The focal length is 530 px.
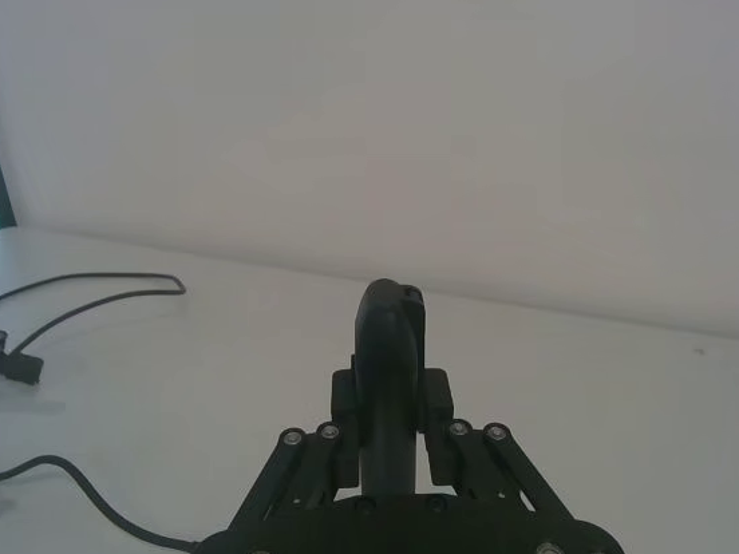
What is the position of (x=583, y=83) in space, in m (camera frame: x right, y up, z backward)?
(0.175, 0.159, -0.431)

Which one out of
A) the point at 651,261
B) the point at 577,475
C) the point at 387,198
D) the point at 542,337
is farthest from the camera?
the point at 387,198

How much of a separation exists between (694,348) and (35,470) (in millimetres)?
452

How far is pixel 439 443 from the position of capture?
5.90 inches

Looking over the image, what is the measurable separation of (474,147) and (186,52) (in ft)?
1.02

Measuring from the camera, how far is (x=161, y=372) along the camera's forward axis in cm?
39.6

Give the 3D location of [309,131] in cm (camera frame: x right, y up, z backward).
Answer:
(-6.0, 14.6, -52.8)

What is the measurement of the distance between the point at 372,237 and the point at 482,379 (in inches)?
8.83

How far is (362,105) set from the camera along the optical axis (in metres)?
0.50

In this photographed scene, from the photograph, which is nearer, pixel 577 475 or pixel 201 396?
pixel 577 475

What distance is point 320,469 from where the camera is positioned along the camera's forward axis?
137mm

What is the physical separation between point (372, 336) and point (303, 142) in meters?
0.42

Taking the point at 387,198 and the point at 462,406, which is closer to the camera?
the point at 462,406

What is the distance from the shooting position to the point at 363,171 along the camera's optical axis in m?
0.53

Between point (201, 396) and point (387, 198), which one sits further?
point (387, 198)

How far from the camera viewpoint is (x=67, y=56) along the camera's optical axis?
0.59 metres

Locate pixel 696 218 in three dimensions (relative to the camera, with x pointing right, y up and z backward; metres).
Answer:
(0.272, 0.048, -0.438)

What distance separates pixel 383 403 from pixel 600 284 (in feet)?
1.30

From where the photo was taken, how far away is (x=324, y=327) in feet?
1.44

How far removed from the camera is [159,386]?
382 mm

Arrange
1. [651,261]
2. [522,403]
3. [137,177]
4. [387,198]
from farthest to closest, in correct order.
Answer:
[137,177] → [387,198] → [651,261] → [522,403]

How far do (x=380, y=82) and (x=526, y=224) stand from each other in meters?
0.19

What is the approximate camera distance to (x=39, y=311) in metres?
0.48
